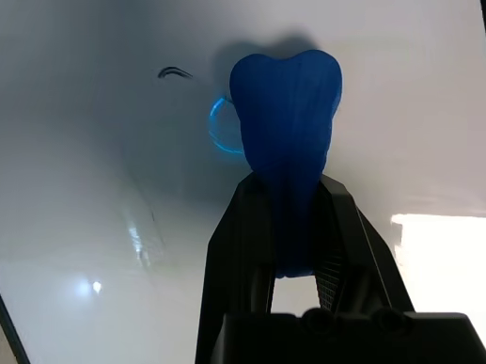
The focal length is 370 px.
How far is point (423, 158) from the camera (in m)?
0.157
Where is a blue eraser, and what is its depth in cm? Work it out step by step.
Position in the image: (285, 99)
Endpoints: (284, 60), (300, 275)
Apparent span = sqrt((300 - 284)^2 + (275 - 60)^2) = 216 px
Real span ≈ 7.2 cm
Depth = focal length * real span / apparent span = 370 * 7.2 / 216 = 12.3 cm
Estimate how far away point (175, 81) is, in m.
0.141
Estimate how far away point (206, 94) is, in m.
0.143
